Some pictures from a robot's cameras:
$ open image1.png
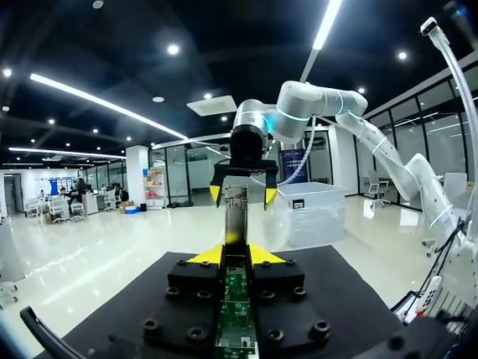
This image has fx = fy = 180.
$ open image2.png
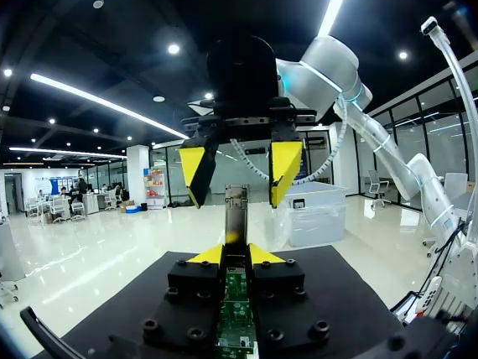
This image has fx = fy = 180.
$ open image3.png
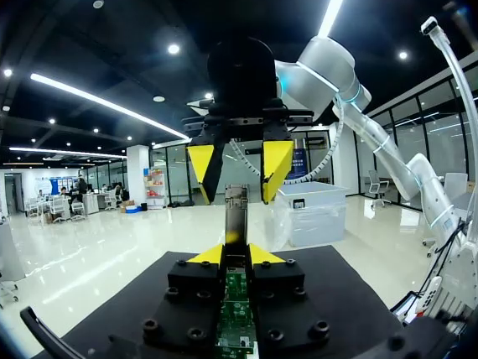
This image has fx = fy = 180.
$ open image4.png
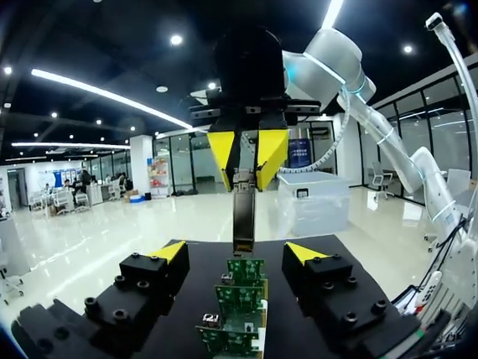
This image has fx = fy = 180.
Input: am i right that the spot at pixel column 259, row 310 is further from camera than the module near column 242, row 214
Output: Yes
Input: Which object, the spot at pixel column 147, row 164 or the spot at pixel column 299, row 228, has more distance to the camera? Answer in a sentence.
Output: It's the spot at pixel column 147, row 164.
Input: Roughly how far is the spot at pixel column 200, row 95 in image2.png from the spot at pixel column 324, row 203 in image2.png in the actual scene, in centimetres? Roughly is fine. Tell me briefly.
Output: Around 302 centimeters, point to point.
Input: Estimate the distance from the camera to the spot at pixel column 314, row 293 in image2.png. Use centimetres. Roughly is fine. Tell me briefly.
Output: Roughly 35 centimeters from the viewpoint.
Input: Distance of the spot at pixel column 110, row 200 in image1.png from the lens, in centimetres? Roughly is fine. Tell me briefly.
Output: About 528 centimeters.
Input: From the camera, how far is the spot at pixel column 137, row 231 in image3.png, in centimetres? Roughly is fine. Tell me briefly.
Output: Depth: 331 centimeters.
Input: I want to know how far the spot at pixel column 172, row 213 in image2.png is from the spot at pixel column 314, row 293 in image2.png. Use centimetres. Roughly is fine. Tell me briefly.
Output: Estimated: 519 centimeters.
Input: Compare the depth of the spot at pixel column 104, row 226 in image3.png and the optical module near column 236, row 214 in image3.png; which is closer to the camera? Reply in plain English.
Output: Going with the optical module near column 236, row 214 in image3.png.
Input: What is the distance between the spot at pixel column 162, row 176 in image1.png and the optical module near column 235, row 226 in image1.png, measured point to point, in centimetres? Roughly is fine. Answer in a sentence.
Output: I get 607 centimeters.
